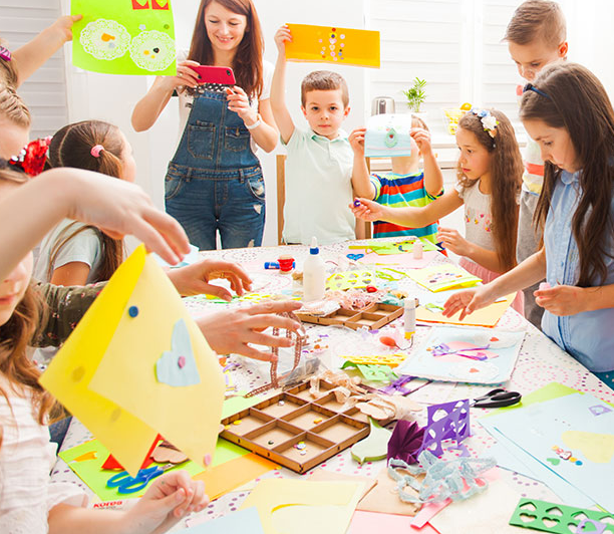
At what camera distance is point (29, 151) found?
110cm

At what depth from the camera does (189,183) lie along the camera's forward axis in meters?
2.27

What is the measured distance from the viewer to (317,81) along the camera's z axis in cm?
233

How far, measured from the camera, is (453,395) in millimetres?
1134

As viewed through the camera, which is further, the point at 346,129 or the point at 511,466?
the point at 346,129

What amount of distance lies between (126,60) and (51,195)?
158 cm

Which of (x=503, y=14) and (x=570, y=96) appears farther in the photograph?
(x=503, y=14)

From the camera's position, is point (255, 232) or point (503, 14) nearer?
point (255, 232)

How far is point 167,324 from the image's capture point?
1.95 feet

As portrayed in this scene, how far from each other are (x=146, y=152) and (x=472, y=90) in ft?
7.66

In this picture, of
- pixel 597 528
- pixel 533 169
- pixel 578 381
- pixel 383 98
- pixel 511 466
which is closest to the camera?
pixel 597 528

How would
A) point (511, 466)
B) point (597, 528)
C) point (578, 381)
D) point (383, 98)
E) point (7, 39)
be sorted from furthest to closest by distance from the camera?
point (383, 98)
point (7, 39)
point (578, 381)
point (511, 466)
point (597, 528)

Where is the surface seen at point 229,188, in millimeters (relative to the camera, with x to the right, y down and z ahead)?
(-293, -297, 2262)

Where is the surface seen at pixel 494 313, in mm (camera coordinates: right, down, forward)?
(476, 119, 1534)

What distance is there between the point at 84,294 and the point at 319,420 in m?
0.52

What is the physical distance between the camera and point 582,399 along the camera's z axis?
1095mm

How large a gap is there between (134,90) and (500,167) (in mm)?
2064

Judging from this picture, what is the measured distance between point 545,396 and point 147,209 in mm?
879

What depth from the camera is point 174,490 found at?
0.72 m

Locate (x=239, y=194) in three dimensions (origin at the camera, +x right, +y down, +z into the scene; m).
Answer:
(-0.26, -0.28, 2.27)

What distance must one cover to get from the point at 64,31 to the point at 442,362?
4.87 ft

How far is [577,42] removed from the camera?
14.2 feet

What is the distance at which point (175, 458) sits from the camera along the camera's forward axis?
0.94 metres
